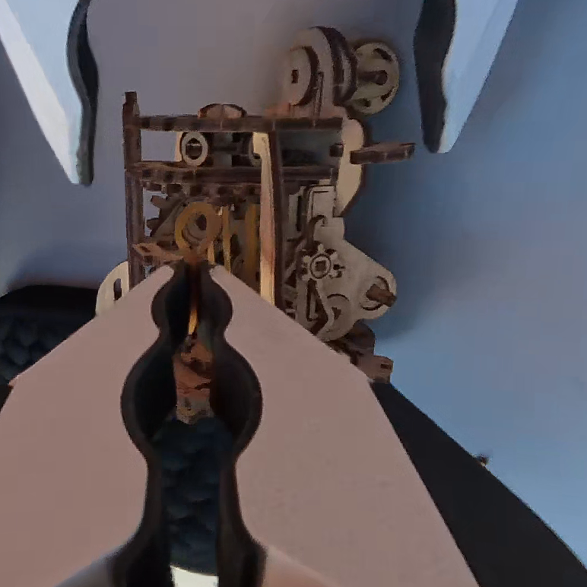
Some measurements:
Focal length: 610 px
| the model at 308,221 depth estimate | 161 millimetres |
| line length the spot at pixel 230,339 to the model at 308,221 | 64 millimetres |
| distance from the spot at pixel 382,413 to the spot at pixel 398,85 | 121 millimetres |
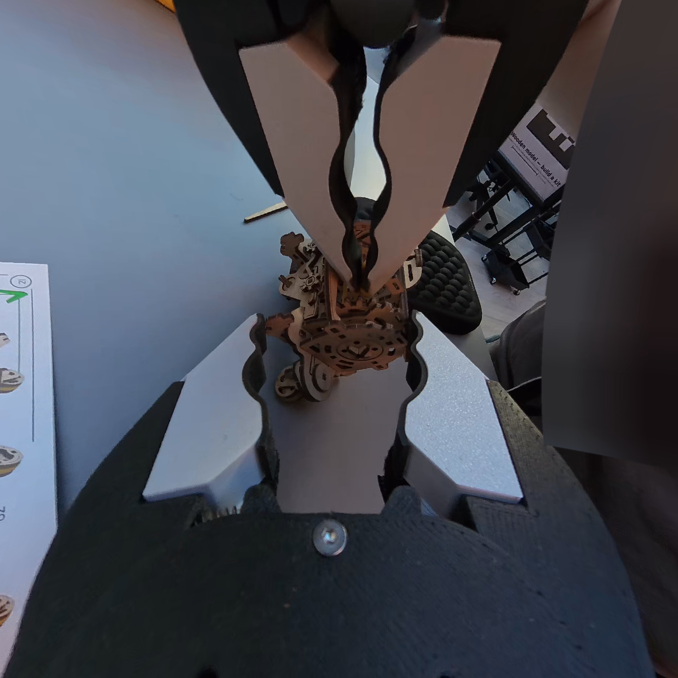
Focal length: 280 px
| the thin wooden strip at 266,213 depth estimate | 221 millimetres |
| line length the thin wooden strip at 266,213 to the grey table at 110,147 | 98 millimetres |
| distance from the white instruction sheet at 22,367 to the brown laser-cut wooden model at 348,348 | 136 millimetres |
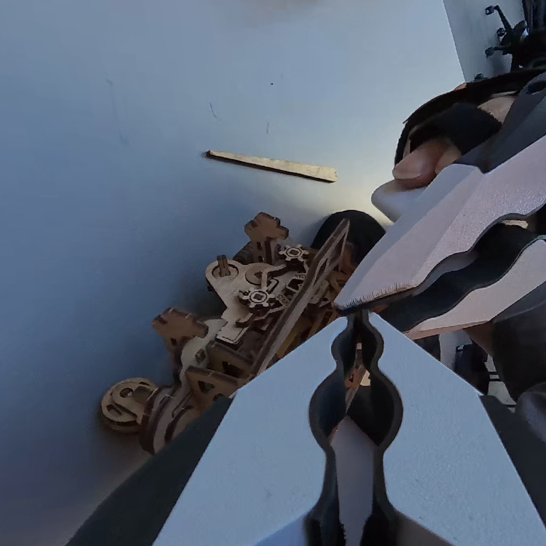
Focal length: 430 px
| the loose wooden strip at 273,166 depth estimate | 250 millimetres |
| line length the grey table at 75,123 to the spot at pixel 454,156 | 136 millimetres |
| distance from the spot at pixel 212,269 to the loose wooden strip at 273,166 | 91 millimetres |
